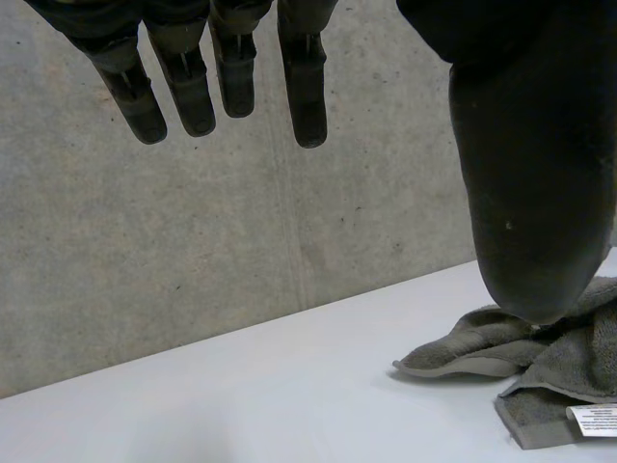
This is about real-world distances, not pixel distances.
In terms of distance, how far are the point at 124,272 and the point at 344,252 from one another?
1.243ft

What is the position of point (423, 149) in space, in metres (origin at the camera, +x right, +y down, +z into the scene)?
(0.226, -0.169, 0.746)

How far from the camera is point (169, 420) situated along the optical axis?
0.443m

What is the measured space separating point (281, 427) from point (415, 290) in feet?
1.332

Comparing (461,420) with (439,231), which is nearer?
(461,420)

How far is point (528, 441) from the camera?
0.329 metres

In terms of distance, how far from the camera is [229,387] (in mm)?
493

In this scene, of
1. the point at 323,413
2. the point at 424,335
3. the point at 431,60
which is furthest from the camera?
the point at 431,60

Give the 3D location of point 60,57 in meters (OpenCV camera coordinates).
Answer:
(-0.344, -0.245, 0.517)

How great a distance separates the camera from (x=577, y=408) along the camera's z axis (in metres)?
0.333

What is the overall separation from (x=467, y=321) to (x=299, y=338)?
0.253 m

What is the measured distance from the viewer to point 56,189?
0.539 metres

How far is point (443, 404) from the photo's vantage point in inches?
15.79

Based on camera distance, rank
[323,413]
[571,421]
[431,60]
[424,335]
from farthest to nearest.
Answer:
[431,60], [424,335], [323,413], [571,421]

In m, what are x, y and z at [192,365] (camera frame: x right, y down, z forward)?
(-0.176, 0.196, 0.565)

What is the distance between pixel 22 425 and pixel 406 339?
51.8 centimetres

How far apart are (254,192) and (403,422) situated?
0.414m

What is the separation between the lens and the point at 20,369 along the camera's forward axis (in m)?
0.558

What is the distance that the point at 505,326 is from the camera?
46.7cm

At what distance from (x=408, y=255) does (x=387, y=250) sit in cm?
5.2

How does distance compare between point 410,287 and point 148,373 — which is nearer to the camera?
point 148,373

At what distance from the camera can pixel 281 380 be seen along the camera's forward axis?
490 millimetres
